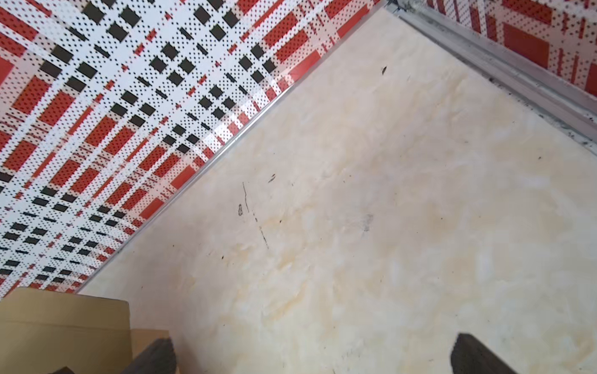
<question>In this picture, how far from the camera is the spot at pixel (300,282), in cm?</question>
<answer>36.1cm</answer>
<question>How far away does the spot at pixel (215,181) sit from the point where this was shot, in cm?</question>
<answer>56.8cm</answer>
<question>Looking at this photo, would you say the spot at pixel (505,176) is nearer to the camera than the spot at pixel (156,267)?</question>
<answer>Yes</answer>
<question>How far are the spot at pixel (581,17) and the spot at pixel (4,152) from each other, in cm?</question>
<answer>81.5cm</answer>
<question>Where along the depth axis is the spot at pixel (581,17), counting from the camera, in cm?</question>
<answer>26.0cm</answer>
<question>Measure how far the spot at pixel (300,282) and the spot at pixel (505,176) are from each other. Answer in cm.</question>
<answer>25.1cm</answer>
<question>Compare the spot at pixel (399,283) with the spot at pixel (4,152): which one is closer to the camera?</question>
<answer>The spot at pixel (399,283)</answer>
